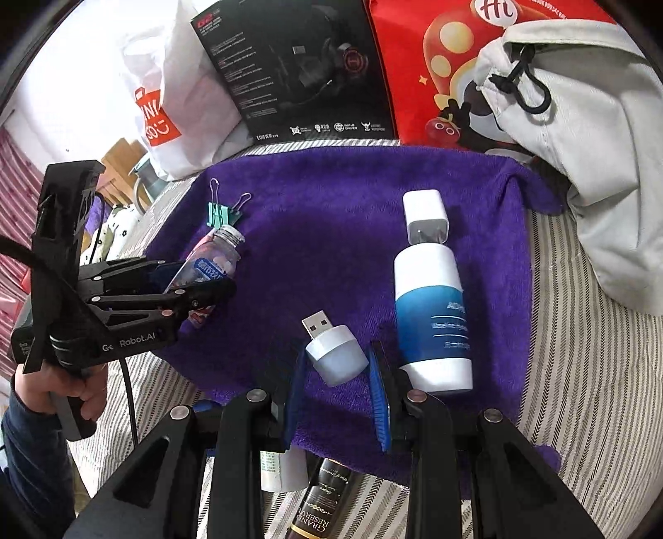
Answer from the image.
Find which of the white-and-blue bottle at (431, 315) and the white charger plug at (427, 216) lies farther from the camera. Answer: the white charger plug
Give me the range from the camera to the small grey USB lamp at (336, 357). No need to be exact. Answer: 11 centimeters
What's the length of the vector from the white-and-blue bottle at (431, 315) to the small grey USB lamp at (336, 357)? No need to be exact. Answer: 5 centimeters
